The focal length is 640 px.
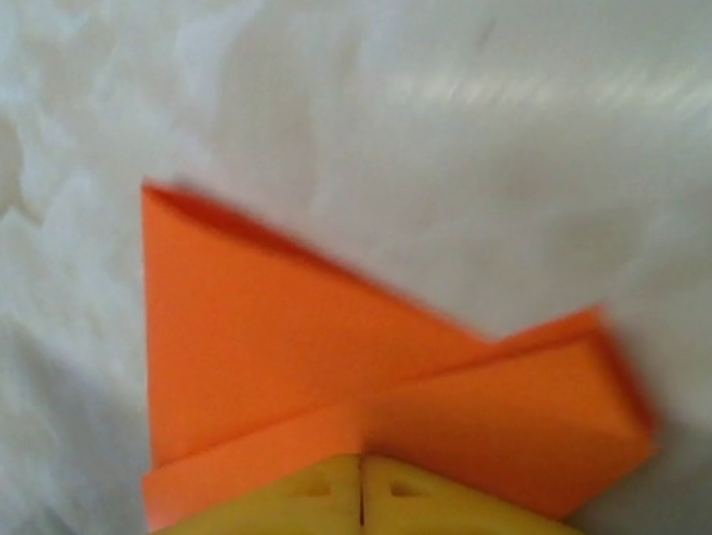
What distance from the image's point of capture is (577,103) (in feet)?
0.198

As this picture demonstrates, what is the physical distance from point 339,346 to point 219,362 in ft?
0.097

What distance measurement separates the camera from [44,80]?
0.132 meters

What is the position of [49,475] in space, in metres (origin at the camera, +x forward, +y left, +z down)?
(0.196, 0.093, 0.063)

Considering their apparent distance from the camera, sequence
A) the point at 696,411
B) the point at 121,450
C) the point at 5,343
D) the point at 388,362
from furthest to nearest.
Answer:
the point at 5,343 → the point at 121,450 → the point at 388,362 → the point at 696,411

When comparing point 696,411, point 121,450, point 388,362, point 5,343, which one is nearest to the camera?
point 696,411

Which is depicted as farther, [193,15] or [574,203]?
[193,15]

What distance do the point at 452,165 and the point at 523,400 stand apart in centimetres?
2.7

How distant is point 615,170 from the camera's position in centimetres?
6.0

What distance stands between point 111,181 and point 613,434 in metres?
0.100

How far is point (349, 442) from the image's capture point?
0.301ft

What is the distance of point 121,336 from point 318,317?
0.066 meters

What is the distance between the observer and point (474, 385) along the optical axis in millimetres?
75

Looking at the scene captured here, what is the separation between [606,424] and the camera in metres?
0.065

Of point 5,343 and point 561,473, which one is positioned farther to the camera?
point 5,343

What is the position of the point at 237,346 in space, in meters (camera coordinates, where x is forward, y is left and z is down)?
(0.104, 0.019, 0.013)

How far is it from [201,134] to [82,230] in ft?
0.172

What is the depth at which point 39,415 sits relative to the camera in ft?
0.614

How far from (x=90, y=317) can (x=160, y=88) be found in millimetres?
65

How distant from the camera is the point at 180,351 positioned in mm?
117

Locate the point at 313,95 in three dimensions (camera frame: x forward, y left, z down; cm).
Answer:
(8.3, 0.6, -2.2)

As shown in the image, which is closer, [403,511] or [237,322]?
[403,511]

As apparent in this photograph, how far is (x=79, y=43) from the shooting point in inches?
4.68
